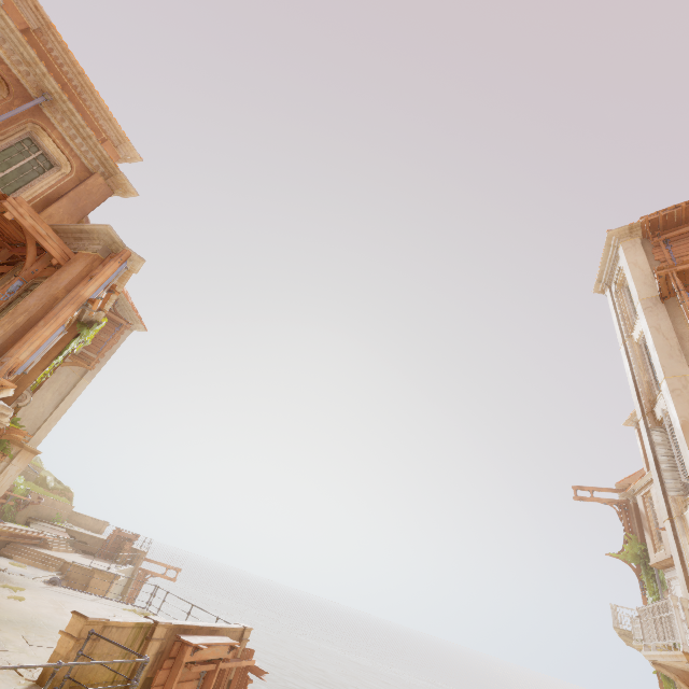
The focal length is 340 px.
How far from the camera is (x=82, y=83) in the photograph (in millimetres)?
14391

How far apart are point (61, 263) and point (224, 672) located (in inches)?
545

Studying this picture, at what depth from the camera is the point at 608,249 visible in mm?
17250

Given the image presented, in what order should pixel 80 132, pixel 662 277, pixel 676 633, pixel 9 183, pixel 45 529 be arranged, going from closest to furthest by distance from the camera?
pixel 676 633, pixel 9 183, pixel 80 132, pixel 662 277, pixel 45 529

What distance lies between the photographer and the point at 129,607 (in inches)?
648

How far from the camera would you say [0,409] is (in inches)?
312

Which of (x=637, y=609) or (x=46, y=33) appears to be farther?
(x=46, y=33)

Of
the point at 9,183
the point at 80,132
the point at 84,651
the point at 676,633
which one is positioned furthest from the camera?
the point at 80,132

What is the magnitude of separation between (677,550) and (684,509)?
1.30 metres

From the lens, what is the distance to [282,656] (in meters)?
62.7

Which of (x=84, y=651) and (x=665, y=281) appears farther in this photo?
(x=665, y=281)

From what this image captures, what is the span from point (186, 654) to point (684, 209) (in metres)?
23.3

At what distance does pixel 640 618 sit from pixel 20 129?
80.0 feet

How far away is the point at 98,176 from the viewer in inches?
486

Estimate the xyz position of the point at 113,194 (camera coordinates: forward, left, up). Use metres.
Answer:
(13.62, 9.13, 5.94)

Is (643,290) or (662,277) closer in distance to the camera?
(662,277)

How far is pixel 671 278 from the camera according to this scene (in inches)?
491

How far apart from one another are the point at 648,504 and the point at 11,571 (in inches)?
1330

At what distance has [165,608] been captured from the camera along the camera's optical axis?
69.5m

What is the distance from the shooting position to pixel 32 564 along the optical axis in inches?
733

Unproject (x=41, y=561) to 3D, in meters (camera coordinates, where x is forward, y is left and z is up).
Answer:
(18.98, 16.70, -11.95)

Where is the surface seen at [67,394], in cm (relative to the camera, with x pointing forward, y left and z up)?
(1817, 1462, -264)

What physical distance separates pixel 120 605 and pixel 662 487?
920 inches
